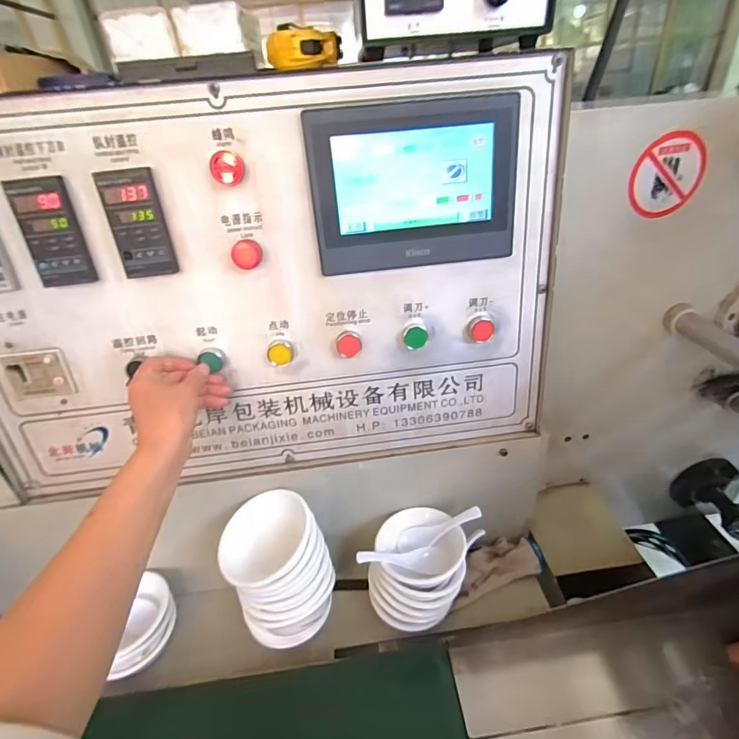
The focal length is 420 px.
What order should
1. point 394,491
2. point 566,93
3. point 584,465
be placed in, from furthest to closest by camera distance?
point 584,465 → point 394,491 → point 566,93

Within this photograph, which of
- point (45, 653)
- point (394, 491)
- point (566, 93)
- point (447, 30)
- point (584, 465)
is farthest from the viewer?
point (584, 465)

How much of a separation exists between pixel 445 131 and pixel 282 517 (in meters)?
0.46

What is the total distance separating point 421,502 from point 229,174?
0.47m

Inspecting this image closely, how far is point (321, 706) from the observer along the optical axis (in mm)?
509

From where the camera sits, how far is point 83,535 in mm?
301

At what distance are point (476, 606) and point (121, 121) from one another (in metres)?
0.69

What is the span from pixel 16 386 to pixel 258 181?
1.131 feet

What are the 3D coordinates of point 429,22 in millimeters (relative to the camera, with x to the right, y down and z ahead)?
(51, -290, 352)

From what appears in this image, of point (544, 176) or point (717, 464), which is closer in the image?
point (544, 176)

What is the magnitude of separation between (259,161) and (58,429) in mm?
372

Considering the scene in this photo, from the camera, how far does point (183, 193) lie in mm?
396

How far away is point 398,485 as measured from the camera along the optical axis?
61.5cm

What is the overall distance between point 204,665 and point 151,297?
531 millimetres

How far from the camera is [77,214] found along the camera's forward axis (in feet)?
1.29

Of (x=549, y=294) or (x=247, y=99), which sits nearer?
(x=247, y=99)

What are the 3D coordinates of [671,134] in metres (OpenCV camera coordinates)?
(0.327, -0.254, 0.456)

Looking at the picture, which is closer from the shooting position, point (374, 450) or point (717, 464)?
point (374, 450)

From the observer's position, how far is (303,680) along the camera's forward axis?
1.699ft

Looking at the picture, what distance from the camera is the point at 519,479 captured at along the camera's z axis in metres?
0.58

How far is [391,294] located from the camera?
0.46 meters

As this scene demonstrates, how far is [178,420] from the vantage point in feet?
1.22

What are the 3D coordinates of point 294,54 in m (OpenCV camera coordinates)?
(-0.069, -0.290, 0.388)
